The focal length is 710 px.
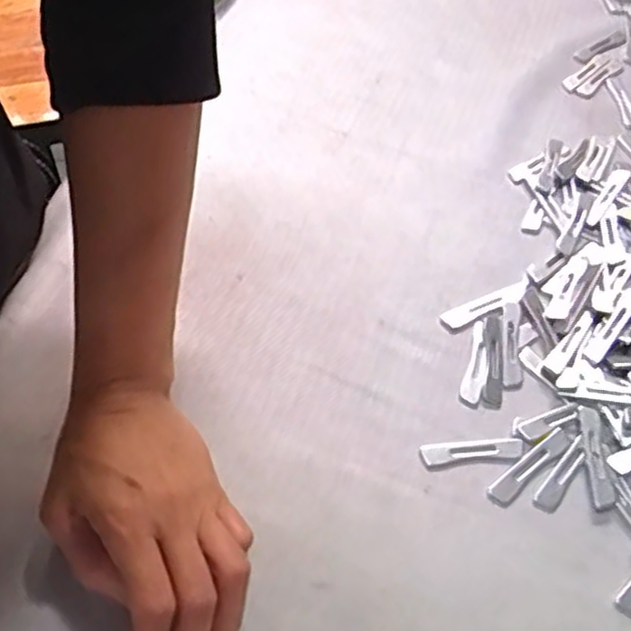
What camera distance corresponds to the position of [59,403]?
0.382 meters

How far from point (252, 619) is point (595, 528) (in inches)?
7.25

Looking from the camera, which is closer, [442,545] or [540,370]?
[442,545]

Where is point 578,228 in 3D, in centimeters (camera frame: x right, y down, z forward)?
(17.7, -5.8, 48.1)

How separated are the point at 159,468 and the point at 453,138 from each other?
0.341 m

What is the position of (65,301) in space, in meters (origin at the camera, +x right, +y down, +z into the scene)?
(-0.145, -0.008, 0.411)

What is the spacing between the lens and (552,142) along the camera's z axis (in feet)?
1.737

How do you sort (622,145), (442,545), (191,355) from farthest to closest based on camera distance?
(622,145) > (191,355) > (442,545)

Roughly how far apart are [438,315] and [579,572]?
166mm

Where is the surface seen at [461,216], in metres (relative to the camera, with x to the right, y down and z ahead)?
(0.100, -0.068, 0.488)

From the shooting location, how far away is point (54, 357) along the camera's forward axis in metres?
0.393

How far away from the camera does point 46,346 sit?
39.5 centimetres

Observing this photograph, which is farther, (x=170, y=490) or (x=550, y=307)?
(x=550, y=307)

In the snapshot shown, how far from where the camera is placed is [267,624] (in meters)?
0.327

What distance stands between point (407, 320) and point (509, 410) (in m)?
0.082

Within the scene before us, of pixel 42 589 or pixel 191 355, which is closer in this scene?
pixel 42 589

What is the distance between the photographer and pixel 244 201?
1.558 feet

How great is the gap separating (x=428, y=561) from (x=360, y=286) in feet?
0.575

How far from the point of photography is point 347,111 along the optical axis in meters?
0.537

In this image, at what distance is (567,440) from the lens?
0.392 metres

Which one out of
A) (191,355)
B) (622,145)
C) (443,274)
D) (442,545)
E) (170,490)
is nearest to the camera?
(170,490)

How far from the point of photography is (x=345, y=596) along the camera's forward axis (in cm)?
33.7

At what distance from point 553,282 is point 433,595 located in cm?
21.8
